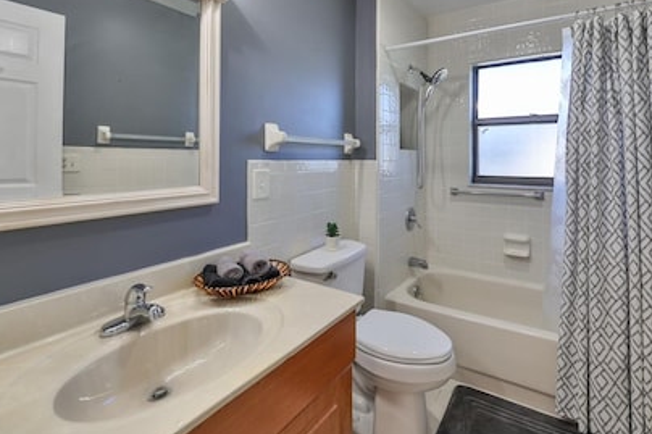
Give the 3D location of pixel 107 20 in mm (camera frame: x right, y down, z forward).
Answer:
(-592, -558, 920)

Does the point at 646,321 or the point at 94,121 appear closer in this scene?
the point at 94,121

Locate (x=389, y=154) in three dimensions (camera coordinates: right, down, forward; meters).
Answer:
(0.41, -0.41, 1.97)

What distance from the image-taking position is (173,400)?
0.68 metres

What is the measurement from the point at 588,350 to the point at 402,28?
2.00 m

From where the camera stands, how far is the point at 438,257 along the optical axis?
249 centimetres

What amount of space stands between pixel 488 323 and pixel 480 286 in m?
0.58

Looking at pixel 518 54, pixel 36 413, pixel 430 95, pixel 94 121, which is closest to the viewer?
pixel 36 413

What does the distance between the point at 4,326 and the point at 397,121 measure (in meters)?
1.87

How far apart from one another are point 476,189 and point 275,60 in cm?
161

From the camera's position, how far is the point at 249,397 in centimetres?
75

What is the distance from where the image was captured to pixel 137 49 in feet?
3.26

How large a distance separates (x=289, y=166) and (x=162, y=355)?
2.70 ft

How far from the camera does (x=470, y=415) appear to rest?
5.50 ft

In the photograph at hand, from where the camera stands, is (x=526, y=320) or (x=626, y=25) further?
(x=526, y=320)

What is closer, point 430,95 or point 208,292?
point 208,292

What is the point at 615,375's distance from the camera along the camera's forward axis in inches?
53.7

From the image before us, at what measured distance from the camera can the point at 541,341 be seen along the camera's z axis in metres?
1.60

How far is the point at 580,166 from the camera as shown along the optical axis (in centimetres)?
137

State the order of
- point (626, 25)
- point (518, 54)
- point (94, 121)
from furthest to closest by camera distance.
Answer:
point (518, 54)
point (626, 25)
point (94, 121)

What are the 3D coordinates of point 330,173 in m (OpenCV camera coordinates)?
(0.04, -0.25, 1.73)

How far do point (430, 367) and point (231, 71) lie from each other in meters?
1.36

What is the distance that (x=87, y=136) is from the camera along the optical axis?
938 mm
